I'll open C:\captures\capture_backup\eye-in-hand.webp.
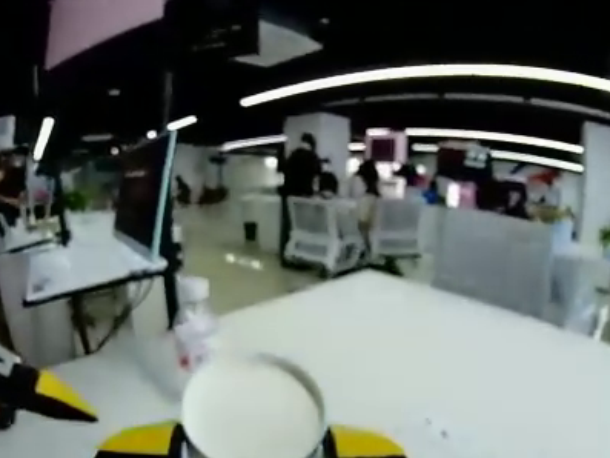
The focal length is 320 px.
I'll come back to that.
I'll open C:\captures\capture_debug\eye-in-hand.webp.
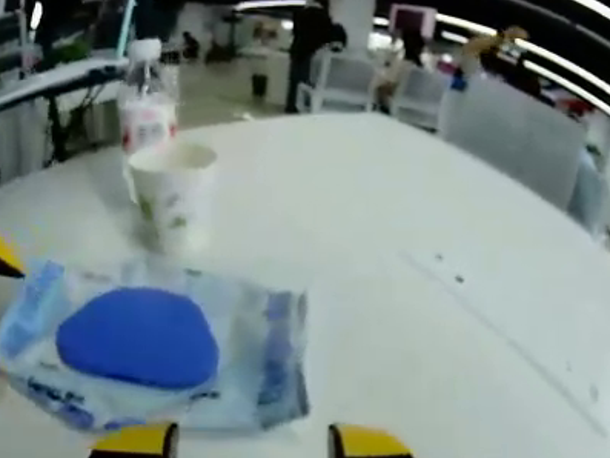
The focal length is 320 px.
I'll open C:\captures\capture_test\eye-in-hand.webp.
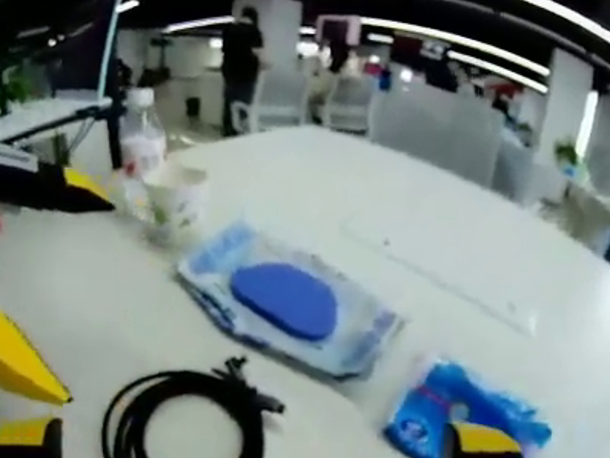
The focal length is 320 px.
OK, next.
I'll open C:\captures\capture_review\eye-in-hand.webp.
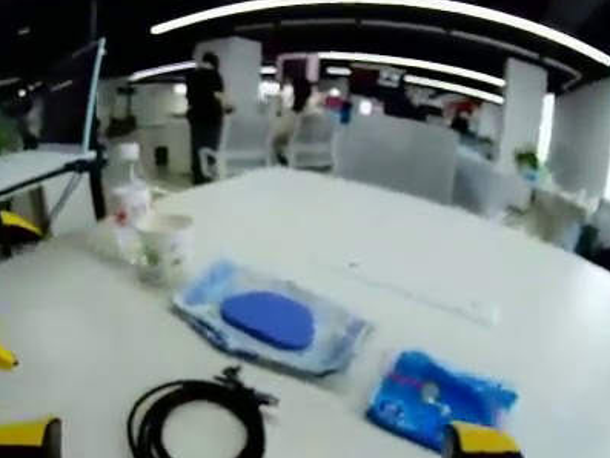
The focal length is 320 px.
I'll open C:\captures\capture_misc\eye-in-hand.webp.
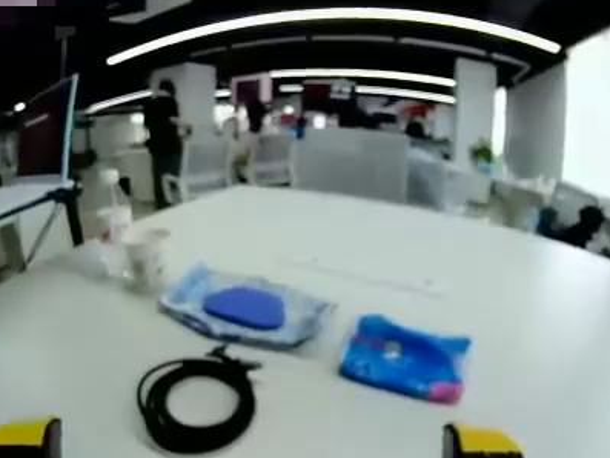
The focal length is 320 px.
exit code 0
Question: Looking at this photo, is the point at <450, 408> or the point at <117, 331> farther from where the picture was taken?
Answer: point at <117, 331>

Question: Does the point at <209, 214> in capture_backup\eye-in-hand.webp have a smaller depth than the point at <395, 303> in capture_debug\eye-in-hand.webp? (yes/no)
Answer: no

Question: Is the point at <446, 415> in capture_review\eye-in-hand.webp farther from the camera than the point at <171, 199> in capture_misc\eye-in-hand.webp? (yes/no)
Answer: no

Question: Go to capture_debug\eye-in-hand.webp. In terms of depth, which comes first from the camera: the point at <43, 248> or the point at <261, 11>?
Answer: point at <43, 248>

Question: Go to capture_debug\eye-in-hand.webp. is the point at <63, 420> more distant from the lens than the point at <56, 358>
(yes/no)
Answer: no

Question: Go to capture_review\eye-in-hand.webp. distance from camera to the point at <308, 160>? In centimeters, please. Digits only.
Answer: 294

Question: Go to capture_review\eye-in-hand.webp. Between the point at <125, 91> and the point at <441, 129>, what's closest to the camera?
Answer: point at <441, 129>

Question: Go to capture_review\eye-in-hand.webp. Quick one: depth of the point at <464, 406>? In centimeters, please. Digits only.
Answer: 24

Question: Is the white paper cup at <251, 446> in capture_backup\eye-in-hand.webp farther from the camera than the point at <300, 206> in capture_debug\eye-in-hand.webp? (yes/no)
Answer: no

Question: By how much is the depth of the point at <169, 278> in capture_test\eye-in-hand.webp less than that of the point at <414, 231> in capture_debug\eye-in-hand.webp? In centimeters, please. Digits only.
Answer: 5

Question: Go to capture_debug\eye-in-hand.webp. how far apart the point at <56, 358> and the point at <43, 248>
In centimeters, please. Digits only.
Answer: 15

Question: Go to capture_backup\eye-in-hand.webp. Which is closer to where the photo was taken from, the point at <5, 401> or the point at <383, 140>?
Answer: point at <5, 401>

